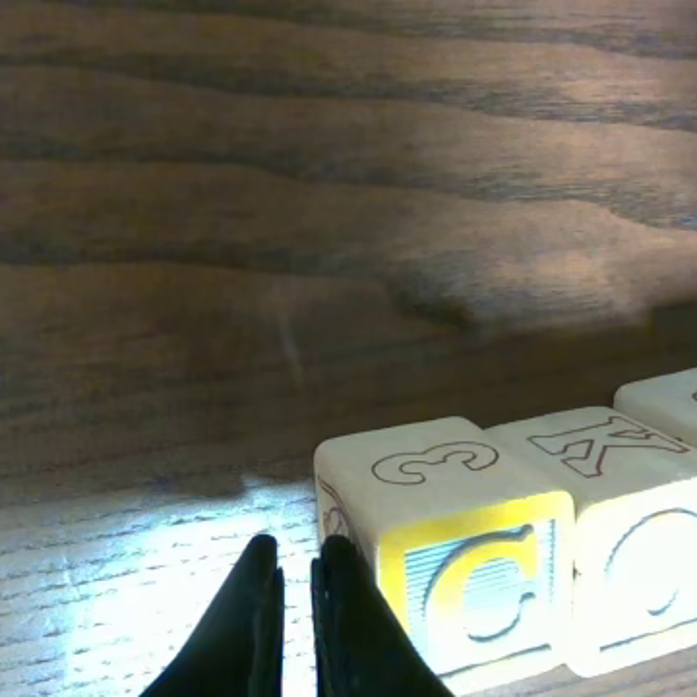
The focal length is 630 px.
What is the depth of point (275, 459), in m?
0.11
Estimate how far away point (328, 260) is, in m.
0.10
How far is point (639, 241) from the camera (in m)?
0.12
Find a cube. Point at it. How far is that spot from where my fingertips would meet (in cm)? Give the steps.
Where the fingertips would meet: pixel (286, 571), depth ≈ 9.5 cm
Cube: pixel (661, 496), depth ≈ 9.0 cm
Forward = object depth - fingertip depth = 9.0 - 9.5 = -0.5 cm
Right of the fingertips ≈ 5.4 cm
Down from the fingertips ≈ -1.2 cm
Total distance = √(forward² + right² + down²) = √((-0.5)² + 5.4² + (-1.2)²) = 5.6 cm
